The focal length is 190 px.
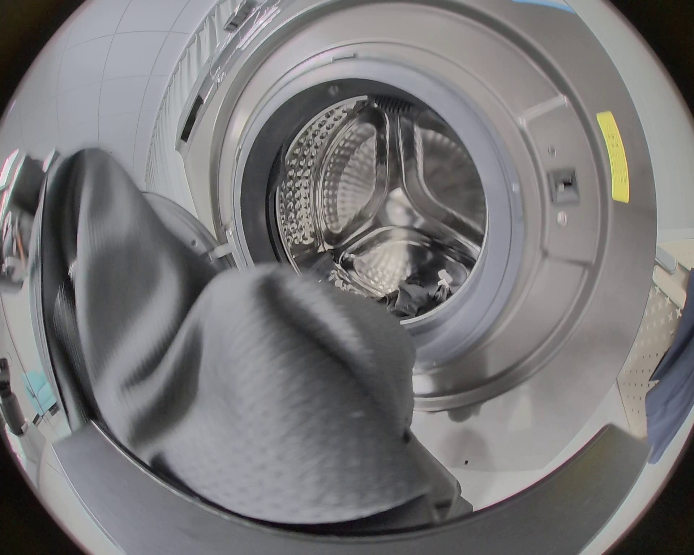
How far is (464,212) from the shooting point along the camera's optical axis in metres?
0.343

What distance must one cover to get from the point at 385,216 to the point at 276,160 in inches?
10.73

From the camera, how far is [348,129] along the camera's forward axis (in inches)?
14.91

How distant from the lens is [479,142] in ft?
0.270

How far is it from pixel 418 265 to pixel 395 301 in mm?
197

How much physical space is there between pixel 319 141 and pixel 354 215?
0.202 m

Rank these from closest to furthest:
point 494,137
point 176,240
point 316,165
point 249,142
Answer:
1. point 494,137
2. point 249,142
3. point 176,240
4. point 316,165

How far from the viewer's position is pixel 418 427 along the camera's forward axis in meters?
0.226

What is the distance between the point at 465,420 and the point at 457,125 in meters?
0.293

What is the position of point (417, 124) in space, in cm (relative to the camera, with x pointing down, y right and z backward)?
(-32.0, 14.5, -31.1)

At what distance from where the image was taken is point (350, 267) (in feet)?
1.817

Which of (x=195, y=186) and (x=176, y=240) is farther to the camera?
(x=195, y=186)

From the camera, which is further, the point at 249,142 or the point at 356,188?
the point at 356,188

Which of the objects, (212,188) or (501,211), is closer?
(501,211)

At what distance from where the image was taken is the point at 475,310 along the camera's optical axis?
0.421 feet

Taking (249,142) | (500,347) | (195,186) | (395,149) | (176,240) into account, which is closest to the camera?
(500,347)

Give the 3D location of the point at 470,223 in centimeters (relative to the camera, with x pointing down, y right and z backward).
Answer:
(-11.2, 25.7, -34.6)

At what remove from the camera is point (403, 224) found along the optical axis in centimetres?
41.1

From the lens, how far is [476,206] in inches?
12.91

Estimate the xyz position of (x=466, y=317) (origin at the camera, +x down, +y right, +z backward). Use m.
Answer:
(0.033, 0.096, -0.136)

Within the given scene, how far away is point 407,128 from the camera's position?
1.056 feet

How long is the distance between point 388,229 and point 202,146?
40.6cm

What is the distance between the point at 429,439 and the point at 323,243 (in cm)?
52.6
